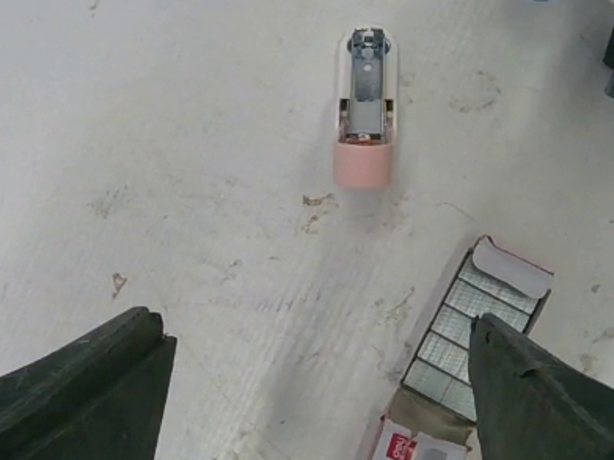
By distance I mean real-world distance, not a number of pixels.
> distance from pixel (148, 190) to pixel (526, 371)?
roughly 24.5 centimetres
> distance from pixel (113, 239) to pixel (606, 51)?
roughly 23.9 centimetres
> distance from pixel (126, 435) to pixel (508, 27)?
roughly 27.3 centimetres
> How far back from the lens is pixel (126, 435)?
roughly 12.1 centimetres
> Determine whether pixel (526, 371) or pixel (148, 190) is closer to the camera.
pixel (526, 371)
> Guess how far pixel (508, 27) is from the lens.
roughly 32.2 centimetres
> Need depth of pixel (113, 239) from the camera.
roughly 31.5 centimetres
